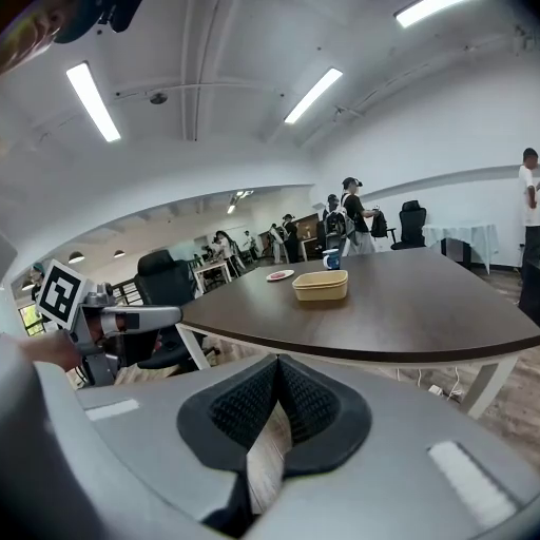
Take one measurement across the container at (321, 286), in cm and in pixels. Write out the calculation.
True span: about 16.4 cm
Opposite edges: (293, 288), (347, 284)
Apparent span = sqrt((347 - 293)^2 + (288 - 284)^2) = 54 px
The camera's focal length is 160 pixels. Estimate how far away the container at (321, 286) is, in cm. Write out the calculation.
Distance from the camera = focal length * true span / apparent span = 160 * 16.4 / 54 = 48.6 cm
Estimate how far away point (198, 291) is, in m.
3.586
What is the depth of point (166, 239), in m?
4.036
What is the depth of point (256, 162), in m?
3.064
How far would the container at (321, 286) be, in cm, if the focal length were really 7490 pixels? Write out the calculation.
Distance from the camera = focal length * true span / apparent span = 7490 * 16.4 / 54 = 2274.7 cm
